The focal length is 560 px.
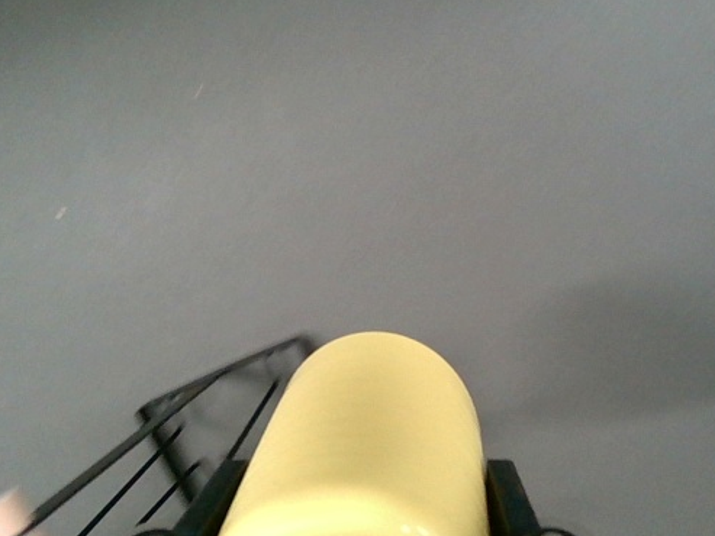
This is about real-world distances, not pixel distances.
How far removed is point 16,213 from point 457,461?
14.45 inches

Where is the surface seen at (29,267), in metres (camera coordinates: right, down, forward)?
(-0.221, 0.000, 0.392)

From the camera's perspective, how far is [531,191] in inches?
12.39

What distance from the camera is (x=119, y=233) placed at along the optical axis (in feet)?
1.22

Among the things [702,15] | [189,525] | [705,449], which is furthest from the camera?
[705,449]

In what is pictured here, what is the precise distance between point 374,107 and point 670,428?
0.845 feet

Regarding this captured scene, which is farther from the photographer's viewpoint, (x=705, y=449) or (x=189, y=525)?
(x=705, y=449)

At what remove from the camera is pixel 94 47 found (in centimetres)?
35.6

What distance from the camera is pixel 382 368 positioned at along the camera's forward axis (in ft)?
0.52

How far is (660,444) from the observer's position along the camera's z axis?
0.32m

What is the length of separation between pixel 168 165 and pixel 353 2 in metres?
0.15

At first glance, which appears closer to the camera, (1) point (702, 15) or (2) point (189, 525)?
(2) point (189, 525)

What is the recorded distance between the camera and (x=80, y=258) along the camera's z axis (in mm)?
382

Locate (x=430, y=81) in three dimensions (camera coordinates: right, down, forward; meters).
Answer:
(0.041, -0.104, 0.317)

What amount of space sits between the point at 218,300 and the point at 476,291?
164 mm

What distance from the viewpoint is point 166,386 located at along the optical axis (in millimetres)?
385

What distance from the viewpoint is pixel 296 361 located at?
360 mm

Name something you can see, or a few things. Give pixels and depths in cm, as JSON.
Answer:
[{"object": "yellow cup", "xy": [351, 503], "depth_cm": 10.6}]
